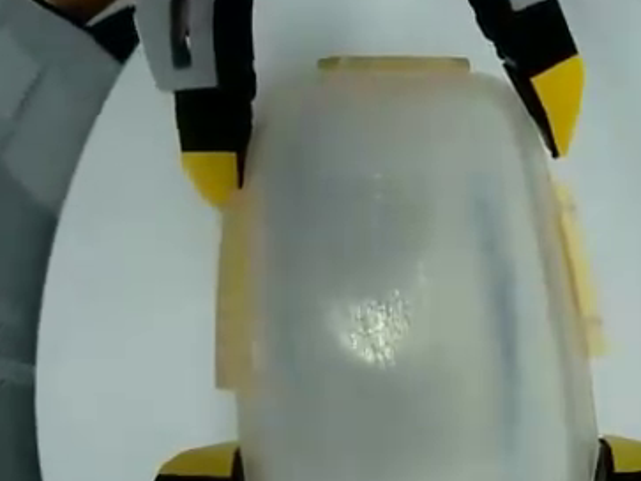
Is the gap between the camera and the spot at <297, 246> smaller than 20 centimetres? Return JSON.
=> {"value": true}
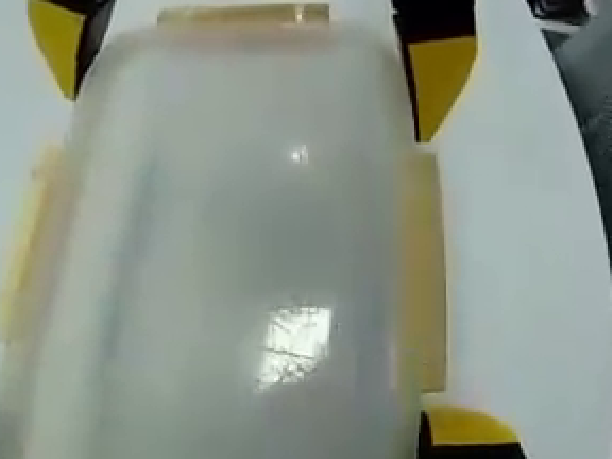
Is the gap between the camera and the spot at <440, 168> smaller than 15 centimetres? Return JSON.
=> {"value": false}
